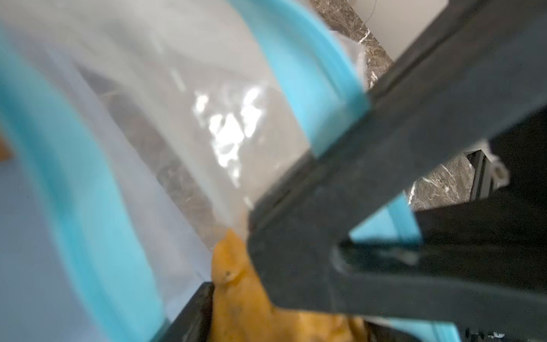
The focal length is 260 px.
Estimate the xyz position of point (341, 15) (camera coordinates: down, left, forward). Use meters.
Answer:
(-0.263, -0.124, 0.440)

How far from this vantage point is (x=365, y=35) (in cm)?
45.7

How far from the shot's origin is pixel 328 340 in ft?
0.23

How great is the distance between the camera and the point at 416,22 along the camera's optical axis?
1.555 ft

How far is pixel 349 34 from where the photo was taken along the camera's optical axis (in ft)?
1.41

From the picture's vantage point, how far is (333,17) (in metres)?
0.42

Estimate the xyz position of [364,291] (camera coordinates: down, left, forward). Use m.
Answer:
(0.019, -0.016, 0.045)

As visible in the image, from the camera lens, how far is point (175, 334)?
2.94 inches

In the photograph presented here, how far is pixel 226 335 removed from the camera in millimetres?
77

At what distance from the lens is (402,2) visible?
0.47m

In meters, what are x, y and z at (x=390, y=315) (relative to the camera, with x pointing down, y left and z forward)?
(0.023, -0.021, 0.046)

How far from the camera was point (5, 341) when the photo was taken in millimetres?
150
